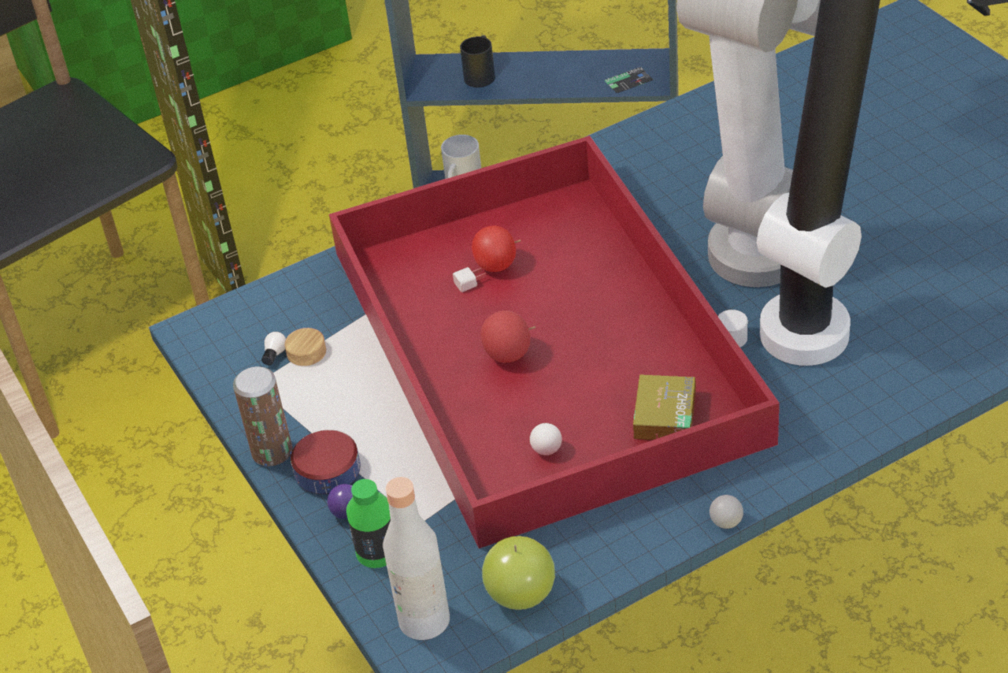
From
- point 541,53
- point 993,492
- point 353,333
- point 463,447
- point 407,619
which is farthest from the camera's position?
point 541,53

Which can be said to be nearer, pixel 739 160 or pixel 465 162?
pixel 739 160

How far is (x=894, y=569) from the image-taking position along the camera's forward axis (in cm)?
304.7

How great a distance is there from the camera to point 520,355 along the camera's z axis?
231.6cm

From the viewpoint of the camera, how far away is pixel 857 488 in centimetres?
318.6

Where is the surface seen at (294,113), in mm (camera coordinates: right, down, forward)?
(-497, -527, 4168)

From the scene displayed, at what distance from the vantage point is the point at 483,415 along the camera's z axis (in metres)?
2.274

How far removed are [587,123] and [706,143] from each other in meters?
1.411

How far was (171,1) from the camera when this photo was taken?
3183mm

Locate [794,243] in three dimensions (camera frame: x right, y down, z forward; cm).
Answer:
(36.0, -11.5, 218.1)

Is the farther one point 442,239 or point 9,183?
point 9,183

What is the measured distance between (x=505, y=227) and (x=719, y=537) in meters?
0.649

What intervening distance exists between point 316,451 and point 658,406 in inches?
17.09

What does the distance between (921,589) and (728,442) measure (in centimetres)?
100.5

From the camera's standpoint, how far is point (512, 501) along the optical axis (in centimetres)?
208.5

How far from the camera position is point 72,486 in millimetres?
1763

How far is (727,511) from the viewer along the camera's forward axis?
2082 mm
